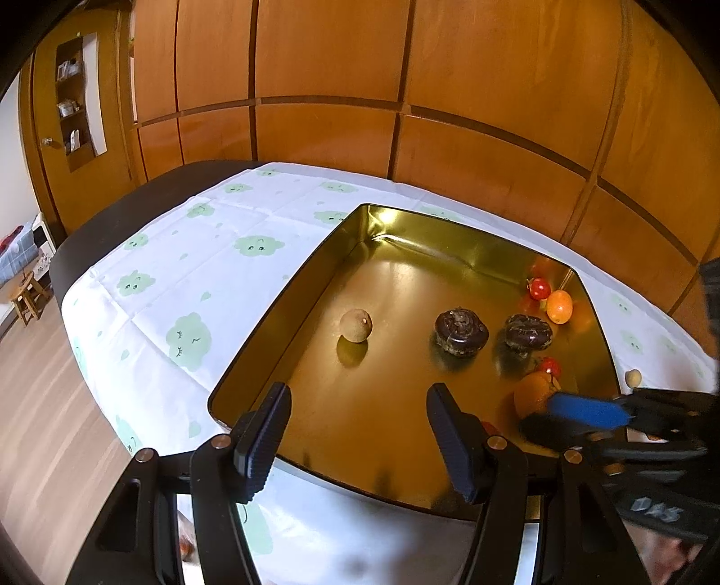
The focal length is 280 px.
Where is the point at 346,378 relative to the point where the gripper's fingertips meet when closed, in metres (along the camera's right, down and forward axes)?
(-0.008, 0.014, 0.074)

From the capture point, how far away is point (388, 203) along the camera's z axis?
0.42 meters

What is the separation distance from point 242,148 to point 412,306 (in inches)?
26.59

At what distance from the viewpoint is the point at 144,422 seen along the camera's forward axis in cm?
15.7

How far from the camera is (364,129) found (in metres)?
0.47

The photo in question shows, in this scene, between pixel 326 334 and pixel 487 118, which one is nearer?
pixel 326 334

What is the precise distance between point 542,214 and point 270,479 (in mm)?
579

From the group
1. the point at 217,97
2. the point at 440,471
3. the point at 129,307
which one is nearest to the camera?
the point at 440,471

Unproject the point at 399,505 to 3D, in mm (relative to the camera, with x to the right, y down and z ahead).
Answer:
(18, 85, 100)

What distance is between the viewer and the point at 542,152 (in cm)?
34.9

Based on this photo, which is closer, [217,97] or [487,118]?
[487,118]

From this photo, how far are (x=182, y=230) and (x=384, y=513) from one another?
43.2 centimetres

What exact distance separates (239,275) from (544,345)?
1.016 feet

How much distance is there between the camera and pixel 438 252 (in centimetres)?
31.8

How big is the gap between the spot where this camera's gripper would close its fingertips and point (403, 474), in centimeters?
8.1

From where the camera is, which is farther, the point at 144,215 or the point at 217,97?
the point at 217,97

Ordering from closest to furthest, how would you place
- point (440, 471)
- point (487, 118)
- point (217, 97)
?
point (440, 471) → point (487, 118) → point (217, 97)

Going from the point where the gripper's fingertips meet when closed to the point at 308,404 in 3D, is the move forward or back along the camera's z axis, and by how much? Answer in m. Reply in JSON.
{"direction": "forward", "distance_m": 0.056}

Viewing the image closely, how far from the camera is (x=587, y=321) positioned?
0.692ft

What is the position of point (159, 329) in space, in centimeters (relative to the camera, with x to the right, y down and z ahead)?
(-19.3, 1.5, 21.8)

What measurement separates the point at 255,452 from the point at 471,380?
18.6 centimetres

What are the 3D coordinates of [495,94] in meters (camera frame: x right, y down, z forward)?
(0.237, -0.378, 0.318)

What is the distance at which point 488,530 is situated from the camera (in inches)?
1.63

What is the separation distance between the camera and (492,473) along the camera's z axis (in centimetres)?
6.4

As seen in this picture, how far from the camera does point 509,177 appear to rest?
1.351 feet

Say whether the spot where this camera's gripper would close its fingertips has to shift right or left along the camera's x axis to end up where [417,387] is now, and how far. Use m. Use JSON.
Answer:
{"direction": "right", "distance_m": 0.046}

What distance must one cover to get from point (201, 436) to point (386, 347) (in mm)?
161
